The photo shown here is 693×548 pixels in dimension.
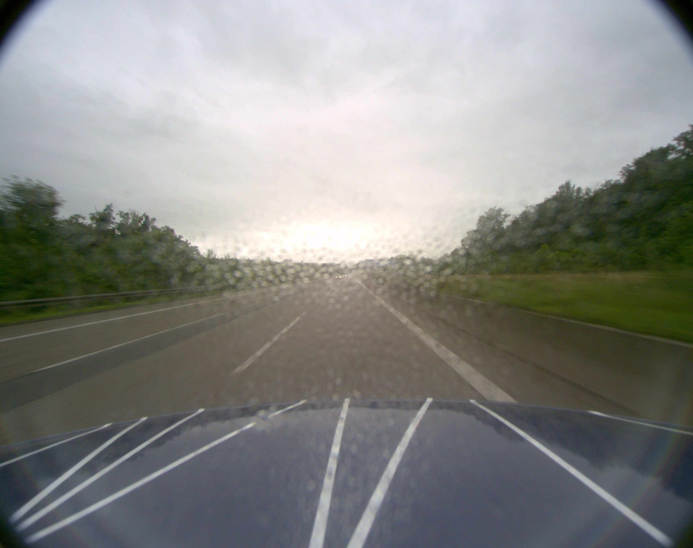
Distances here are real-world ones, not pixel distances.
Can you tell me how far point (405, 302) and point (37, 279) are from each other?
66.6ft

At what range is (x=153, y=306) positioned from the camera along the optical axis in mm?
14493

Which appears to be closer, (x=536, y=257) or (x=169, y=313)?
(x=169, y=313)

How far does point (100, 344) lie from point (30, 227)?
1226 cm

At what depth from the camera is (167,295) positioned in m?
17.7

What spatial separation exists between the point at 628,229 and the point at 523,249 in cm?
2317

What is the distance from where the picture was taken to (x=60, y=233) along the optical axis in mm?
13831

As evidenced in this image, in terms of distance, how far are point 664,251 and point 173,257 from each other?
48924 millimetres

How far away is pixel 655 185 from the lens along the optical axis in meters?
31.0

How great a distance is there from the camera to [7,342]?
6.91 m

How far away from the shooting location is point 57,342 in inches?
263

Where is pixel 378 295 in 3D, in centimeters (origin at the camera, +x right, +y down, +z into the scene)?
(228, 138, 1803)

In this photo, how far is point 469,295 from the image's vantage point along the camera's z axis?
6.80 m

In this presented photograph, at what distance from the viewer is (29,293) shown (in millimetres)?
12745

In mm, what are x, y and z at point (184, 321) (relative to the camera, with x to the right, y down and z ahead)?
(-6316, 1726, 9410)

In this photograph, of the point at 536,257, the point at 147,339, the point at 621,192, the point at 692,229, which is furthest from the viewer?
the point at 536,257

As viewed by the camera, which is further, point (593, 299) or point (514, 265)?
point (514, 265)

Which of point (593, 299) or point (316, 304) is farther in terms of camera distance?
point (316, 304)

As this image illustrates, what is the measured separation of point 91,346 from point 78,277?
16468 millimetres

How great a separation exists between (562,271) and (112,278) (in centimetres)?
5277

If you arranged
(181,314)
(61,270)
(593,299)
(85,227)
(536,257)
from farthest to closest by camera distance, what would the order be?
1. (85,227)
2. (536,257)
3. (61,270)
4. (181,314)
5. (593,299)

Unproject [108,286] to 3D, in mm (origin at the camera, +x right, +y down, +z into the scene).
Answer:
(-16554, 670, 16846)

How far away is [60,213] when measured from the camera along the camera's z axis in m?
13.8
